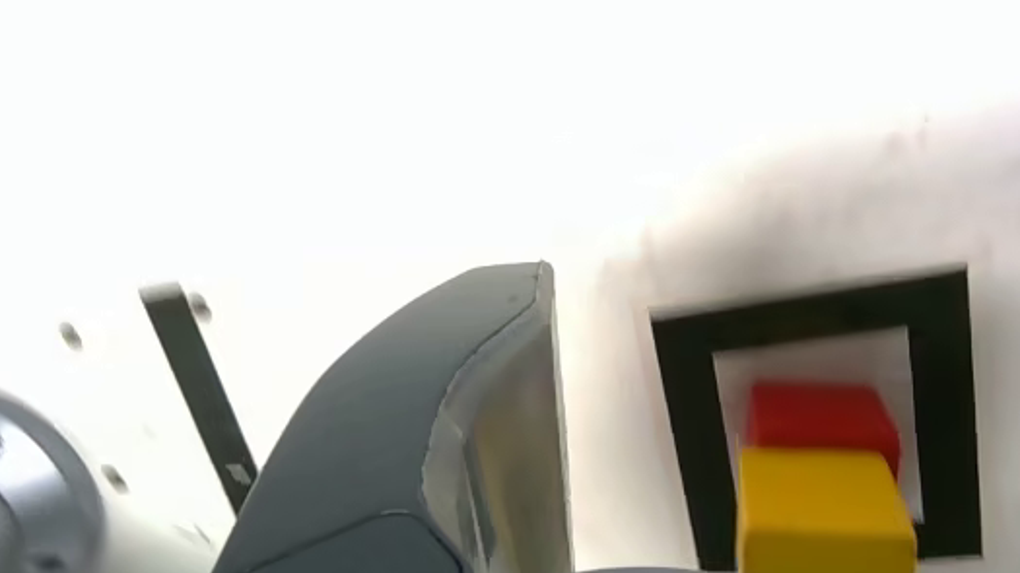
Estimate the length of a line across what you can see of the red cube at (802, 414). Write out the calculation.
Physical span ≈ 4.4 cm
Opposite edges: (750, 403), (898, 436)
Span in pixels = sqrt((898 - 750)^2 + (436 - 403)^2) = 152 px
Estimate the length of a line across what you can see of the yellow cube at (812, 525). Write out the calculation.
Physical span ≈ 4.1 cm
Opposite edges: (739, 523), (912, 529)
Span in pixels = sqrt((912 - 739)^2 + (529 - 523)^2) = 173 px
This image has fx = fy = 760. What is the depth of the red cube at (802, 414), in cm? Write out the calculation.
Depth = focal length * physical span / span in pixels = 760 * 4.4 / 152 = 22.0 cm
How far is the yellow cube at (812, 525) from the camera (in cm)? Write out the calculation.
Depth = focal length * physical span / span in pixels = 760 * 4.1 / 173 = 18.0 cm
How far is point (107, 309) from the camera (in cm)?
29.7
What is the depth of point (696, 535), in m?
0.280
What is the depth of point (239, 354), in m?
0.292
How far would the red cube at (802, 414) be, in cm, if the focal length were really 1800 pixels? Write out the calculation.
Depth = focal length * physical span / span in pixels = 1800 * 4.4 / 152 = 52.1 cm
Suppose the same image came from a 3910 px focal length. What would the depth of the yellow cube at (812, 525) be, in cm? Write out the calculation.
Depth = focal length * physical span / span in pixels = 3910 * 4.1 / 173 = 92.7 cm
